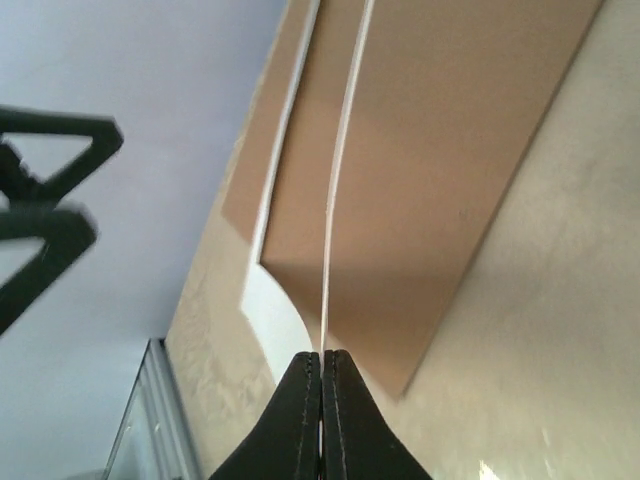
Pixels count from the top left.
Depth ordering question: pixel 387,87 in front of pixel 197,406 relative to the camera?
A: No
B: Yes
B
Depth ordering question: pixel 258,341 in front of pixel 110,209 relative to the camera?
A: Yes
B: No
A
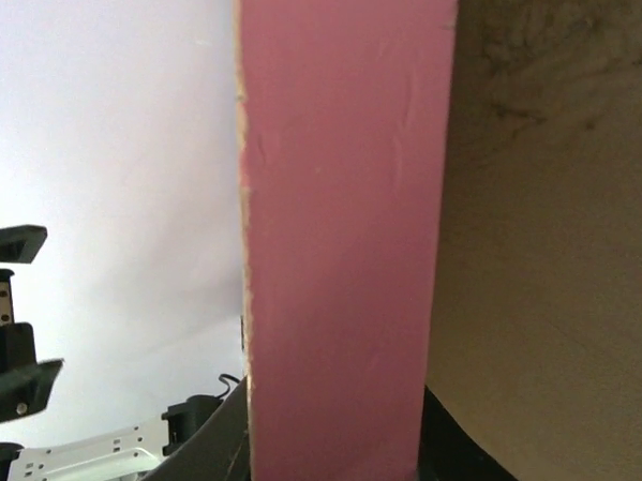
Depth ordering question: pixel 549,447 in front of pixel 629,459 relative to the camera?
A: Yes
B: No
B
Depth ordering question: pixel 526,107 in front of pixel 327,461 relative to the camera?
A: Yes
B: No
B
